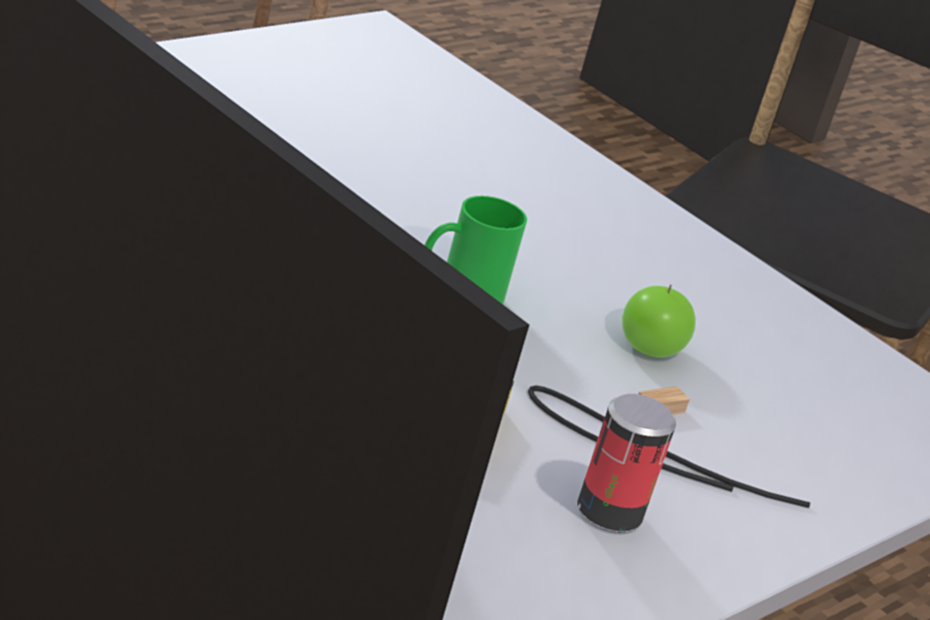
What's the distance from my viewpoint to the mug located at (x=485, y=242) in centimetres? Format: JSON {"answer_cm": 214}
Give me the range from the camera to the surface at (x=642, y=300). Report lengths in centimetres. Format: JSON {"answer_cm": 217}
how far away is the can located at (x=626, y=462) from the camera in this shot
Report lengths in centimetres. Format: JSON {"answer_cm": 186}
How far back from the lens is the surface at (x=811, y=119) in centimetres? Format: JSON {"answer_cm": 451}
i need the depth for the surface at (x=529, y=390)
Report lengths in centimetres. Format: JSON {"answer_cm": 207}
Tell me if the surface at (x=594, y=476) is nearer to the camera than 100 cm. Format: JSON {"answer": false}
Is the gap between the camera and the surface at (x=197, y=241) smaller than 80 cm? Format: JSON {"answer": false}
